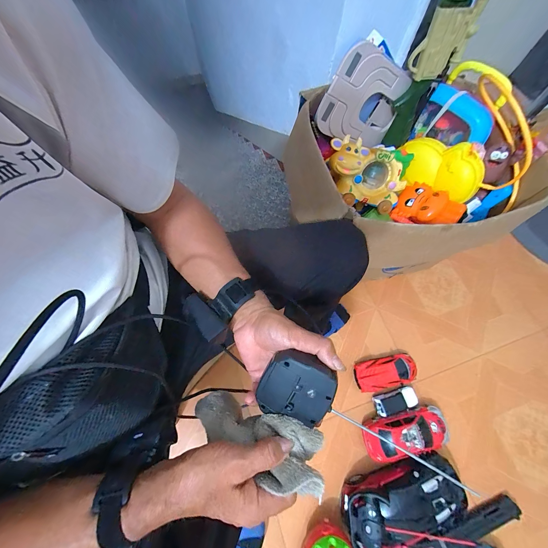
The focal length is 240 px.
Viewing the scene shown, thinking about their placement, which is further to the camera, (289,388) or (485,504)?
(485,504)

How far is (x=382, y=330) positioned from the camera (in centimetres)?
81.1

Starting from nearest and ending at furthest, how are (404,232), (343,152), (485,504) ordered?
(404,232) < (343,152) < (485,504)

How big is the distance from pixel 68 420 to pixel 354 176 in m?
0.641

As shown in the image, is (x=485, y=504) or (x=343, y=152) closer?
(x=343, y=152)

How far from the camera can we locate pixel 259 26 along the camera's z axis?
0.886m

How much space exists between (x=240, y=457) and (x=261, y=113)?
52.64 inches

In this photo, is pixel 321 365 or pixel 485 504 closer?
pixel 321 365

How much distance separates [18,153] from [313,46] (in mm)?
768

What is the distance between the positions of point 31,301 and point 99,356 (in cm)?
8.0

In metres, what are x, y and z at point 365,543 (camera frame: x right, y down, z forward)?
(0.204, 0.601, 0.545)

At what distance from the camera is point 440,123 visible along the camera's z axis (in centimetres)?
63.6

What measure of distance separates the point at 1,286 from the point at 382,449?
0.799 m

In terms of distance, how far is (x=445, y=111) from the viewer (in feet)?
2.010

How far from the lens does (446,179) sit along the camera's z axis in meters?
0.615

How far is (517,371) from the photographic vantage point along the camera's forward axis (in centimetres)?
75.5

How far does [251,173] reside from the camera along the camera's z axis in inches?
47.93

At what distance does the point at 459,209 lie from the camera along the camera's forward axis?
58.5 centimetres

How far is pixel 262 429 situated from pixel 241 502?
6.2 cm

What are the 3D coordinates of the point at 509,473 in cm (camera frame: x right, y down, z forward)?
(64.2, 54.3, 66.4)

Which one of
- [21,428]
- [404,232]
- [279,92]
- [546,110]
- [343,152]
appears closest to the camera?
[21,428]

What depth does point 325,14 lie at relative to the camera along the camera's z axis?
570 mm

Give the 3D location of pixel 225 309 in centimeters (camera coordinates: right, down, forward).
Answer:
(-6.2, 4.6, 31.4)
